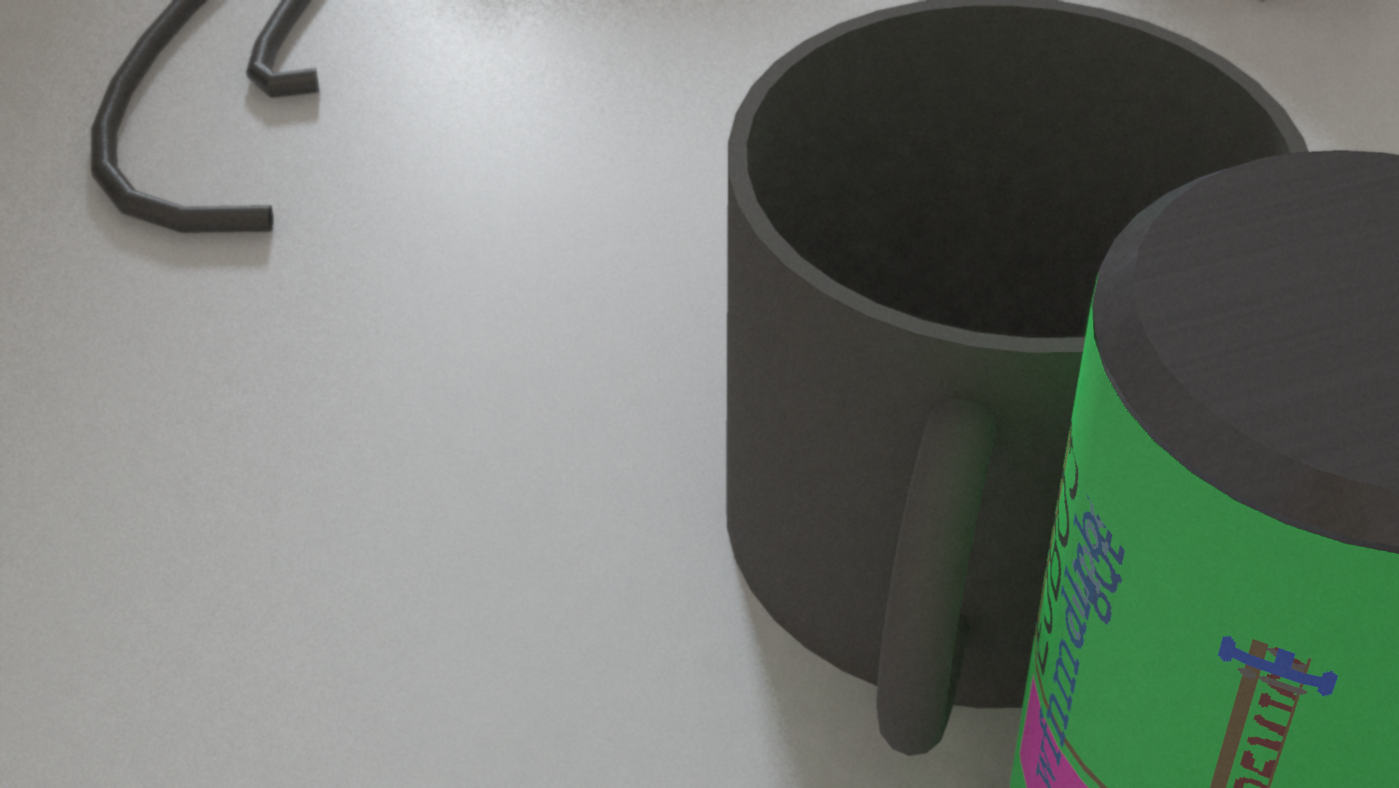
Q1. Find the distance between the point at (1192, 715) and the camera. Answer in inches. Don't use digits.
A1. Nine inches.

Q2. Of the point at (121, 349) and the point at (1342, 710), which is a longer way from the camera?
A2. The point at (121, 349).

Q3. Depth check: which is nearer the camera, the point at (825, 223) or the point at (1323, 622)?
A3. The point at (1323, 622).

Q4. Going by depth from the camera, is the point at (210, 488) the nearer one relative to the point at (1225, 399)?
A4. No.

